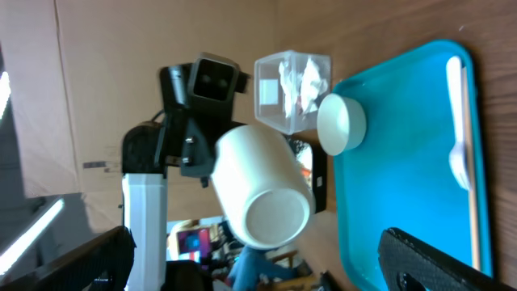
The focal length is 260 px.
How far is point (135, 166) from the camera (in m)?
0.336
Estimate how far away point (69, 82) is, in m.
0.796
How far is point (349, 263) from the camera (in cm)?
55.4
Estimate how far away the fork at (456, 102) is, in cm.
30.6
